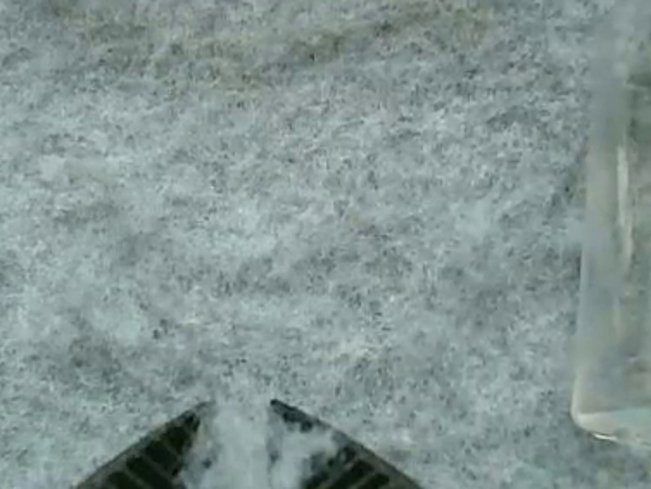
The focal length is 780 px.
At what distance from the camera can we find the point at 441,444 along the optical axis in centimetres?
15.5

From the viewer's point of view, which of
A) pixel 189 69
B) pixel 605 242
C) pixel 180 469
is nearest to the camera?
pixel 180 469

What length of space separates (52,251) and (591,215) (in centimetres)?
11.2

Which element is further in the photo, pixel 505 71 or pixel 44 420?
pixel 505 71

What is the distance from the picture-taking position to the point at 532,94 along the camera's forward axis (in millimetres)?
185

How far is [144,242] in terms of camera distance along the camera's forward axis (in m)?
0.169

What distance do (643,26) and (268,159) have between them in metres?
0.080

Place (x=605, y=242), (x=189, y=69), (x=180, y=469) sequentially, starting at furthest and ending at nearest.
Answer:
1. (x=189, y=69)
2. (x=605, y=242)
3. (x=180, y=469)

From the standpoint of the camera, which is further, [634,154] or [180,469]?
[634,154]

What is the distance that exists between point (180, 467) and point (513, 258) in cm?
8.8

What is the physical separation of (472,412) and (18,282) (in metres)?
0.100

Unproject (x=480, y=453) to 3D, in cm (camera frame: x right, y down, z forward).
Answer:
(3.1, 4.1, 15.5)

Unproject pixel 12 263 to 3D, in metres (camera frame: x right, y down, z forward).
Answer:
(-0.068, 0.004, 0.167)

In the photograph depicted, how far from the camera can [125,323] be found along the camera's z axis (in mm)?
162

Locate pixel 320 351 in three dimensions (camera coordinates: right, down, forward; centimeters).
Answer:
(-0.1, 2.2, 16.1)

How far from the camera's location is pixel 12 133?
0.584ft

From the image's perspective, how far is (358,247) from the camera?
0.170m

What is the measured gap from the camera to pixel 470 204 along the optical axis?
174 mm

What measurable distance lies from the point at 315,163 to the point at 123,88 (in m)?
0.049

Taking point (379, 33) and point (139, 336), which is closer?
point (139, 336)

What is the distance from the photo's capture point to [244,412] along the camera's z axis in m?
0.156

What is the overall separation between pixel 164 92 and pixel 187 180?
2.3 centimetres

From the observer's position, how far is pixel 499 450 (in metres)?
0.155
